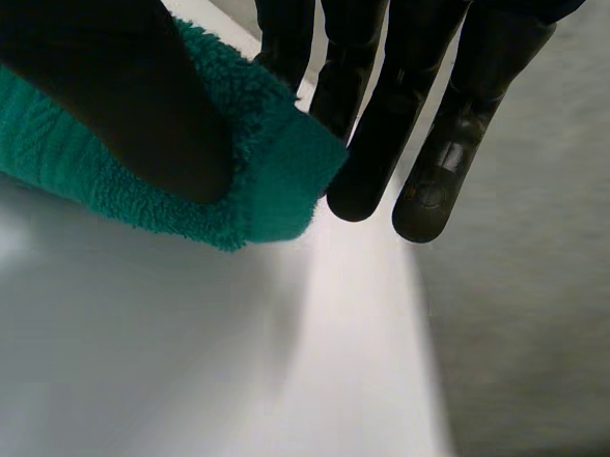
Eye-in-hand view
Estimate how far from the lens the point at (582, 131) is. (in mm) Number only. 499
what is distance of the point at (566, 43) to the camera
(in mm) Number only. 465
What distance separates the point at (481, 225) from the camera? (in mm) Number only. 577
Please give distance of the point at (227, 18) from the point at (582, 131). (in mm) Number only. 457
